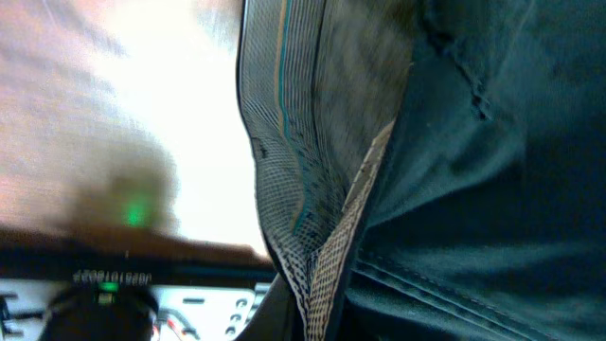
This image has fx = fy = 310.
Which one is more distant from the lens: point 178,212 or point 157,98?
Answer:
point 178,212
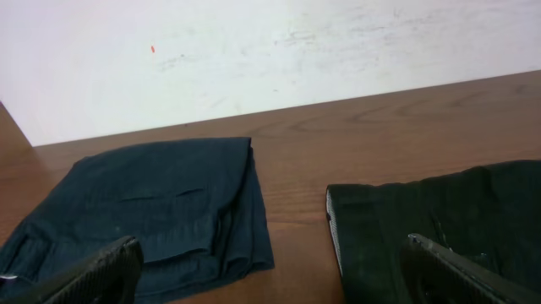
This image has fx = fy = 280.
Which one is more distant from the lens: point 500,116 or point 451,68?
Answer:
point 451,68
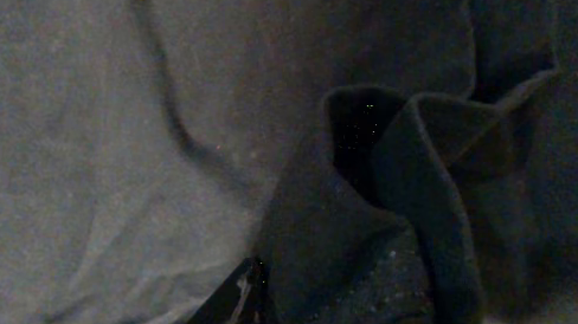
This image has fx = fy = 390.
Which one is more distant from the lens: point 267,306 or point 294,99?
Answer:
point 294,99
